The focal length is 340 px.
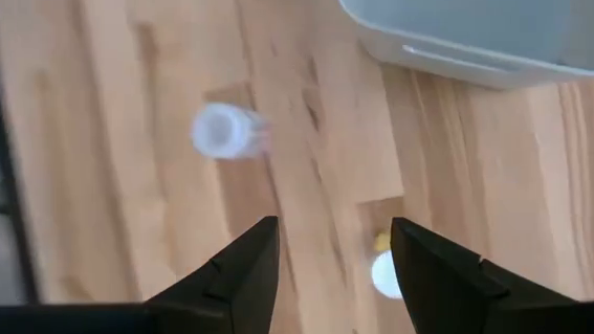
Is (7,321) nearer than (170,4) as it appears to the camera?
Yes

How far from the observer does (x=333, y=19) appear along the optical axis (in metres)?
0.239

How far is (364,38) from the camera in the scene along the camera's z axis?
19.1 cm

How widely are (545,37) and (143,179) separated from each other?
301mm

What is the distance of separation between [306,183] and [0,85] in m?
0.282

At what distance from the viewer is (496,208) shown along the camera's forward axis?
22.0cm

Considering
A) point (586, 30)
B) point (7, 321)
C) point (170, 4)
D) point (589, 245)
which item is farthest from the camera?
point (170, 4)

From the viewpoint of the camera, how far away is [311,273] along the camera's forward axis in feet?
0.813

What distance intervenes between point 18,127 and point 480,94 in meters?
0.370

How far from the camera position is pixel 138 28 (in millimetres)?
271

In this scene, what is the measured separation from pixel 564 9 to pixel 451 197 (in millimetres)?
134

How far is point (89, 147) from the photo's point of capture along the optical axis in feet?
0.932

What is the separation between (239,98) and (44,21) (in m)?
0.186

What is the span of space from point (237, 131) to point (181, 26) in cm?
12.3

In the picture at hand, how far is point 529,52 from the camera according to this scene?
0.211m

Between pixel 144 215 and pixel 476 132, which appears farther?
pixel 144 215

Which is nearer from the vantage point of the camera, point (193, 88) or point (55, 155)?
point (193, 88)

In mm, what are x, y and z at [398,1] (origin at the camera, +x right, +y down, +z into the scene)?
(69, -111, 227)

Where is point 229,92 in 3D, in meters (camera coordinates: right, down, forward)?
(-0.050, -0.056, 0.257)

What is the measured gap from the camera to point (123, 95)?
276 millimetres

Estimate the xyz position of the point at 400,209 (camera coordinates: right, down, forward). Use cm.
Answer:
(7.2, 3.0, 23.3)

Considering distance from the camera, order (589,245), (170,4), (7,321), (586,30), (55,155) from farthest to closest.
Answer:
(55,155) > (170,4) > (589,245) > (586,30) > (7,321)

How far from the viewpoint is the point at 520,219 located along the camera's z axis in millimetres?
217
